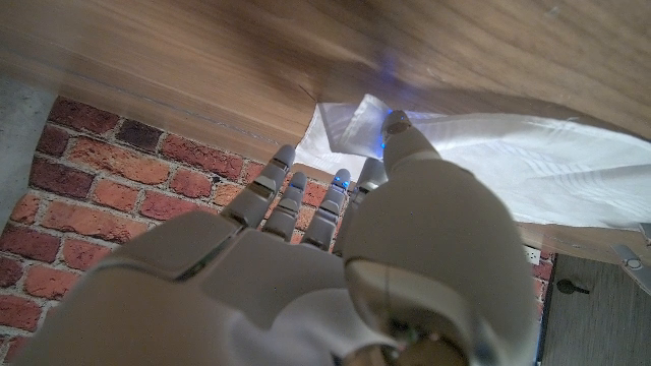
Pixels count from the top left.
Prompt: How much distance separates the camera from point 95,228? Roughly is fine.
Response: Somewhere near 517 millimeters.

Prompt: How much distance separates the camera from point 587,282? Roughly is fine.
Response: Somewhere near 1496 millimeters.

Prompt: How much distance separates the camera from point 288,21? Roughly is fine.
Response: Somewhere near 119 millimeters.

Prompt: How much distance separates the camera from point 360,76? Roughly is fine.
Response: Somewhere near 145 millimeters.

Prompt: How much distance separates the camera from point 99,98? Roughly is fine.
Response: Somewhere near 418 millimeters.

